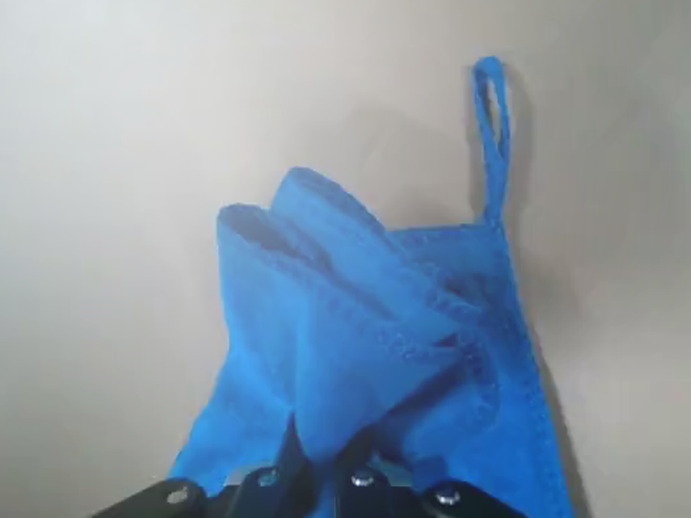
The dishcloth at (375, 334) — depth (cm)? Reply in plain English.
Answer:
Roughly 11.8 cm from the viewpoint.
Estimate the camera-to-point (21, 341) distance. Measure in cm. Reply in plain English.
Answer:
About 21.2 cm.
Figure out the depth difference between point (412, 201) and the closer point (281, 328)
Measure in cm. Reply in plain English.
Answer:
It's 2.6 cm deeper.
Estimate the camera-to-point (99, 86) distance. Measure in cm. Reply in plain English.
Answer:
The depth is 17.7 cm.
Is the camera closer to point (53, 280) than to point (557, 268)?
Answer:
Nope
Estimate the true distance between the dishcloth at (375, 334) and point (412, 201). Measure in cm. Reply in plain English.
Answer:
About 5.2 cm apart.
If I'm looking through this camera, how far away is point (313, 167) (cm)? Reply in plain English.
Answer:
Around 16.1 cm.
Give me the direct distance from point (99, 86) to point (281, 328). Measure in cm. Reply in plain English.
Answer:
It comes to 11.4 cm.
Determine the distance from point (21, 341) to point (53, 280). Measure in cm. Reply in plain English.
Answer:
That's roughly 3.4 cm.
